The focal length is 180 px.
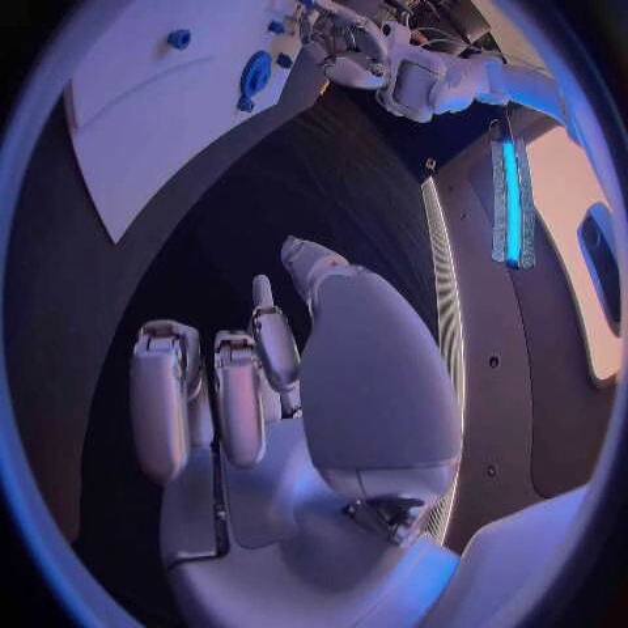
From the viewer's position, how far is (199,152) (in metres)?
0.179

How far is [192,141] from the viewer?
152mm

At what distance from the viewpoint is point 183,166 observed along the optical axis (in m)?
0.166

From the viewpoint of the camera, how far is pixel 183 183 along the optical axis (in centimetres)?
19.0

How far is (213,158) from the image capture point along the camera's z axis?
0.743 feet

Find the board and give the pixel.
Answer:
[144,144]

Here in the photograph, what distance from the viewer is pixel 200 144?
170mm

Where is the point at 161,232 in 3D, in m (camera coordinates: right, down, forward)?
(-0.221, -0.100, 0.199)

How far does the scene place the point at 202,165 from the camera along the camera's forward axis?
8.12 inches

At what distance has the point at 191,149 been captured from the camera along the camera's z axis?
0.160 metres
